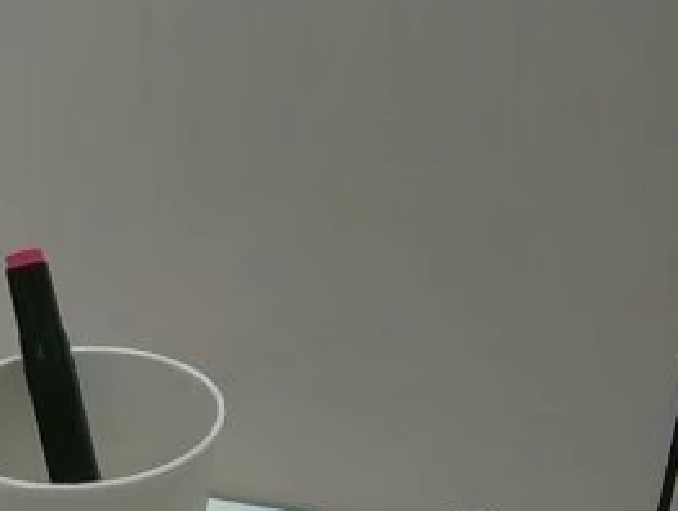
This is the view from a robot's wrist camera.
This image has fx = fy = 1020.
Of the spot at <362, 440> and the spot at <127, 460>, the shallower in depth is the spot at <127, 460>.
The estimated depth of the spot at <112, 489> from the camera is 264 mm.
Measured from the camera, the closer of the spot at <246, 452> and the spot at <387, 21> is the spot at <387, 21>.
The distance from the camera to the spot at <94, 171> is 422 mm.
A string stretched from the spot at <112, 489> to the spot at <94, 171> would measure 190 mm.
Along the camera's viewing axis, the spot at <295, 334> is 428 mm out.
